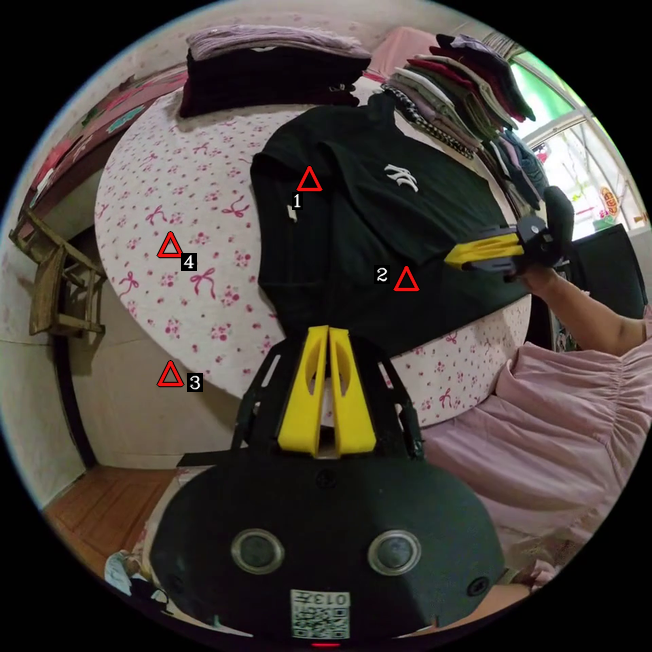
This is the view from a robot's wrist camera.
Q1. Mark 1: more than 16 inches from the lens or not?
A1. No

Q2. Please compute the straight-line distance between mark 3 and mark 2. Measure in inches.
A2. Roughly 44.7 inches in a straight line.

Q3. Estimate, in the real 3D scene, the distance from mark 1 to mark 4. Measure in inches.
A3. It's about 7.2 inches.

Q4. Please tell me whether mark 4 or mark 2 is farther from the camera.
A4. Mark 2 lies farther out.

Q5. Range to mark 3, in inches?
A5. About 31.1 inches.

